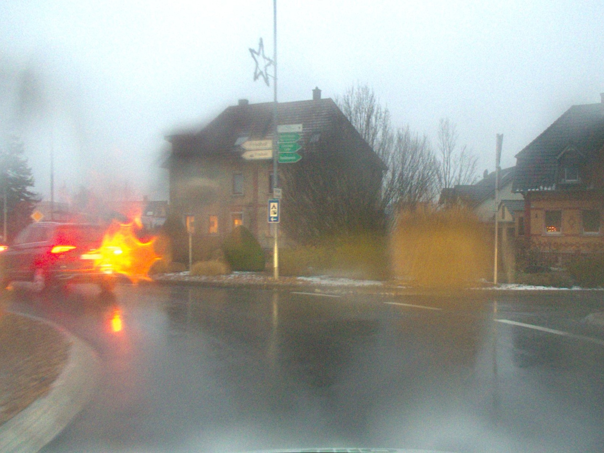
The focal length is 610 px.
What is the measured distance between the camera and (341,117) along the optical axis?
79.7 feet

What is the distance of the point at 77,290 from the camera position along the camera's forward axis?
13.8 m

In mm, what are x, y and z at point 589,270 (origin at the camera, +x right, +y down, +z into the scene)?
(7778, 1134, 16283)

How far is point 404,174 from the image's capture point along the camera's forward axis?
23927 millimetres

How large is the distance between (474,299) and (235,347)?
9129 millimetres

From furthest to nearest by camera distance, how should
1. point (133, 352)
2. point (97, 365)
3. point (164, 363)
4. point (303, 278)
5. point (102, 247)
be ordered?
point (303, 278), point (102, 247), point (133, 352), point (164, 363), point (97, 365)

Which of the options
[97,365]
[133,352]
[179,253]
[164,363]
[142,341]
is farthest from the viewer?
[179,253]

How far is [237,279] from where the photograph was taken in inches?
702

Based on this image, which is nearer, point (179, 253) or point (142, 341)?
point (142, 341)

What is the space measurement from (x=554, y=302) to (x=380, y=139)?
10.4m

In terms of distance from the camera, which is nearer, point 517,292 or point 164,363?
point 164,363

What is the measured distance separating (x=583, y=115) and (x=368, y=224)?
76.8 feet

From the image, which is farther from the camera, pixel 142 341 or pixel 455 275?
pixel 455 275

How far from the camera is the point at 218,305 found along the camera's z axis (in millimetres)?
19554

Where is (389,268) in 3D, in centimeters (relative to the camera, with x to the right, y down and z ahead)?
(267, 122, 1845)

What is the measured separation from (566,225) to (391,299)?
24752mm

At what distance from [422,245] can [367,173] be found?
30.5 feet

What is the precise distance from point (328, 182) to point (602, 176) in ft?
32.1

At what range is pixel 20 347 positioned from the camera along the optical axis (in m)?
6.71

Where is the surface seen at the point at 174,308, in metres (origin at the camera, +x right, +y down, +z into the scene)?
(-5.36, 3.33, 25.92)

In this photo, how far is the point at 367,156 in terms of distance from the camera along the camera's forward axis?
2486 centimetres

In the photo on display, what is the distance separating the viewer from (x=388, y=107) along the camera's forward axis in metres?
24.6

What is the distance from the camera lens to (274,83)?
687 inches
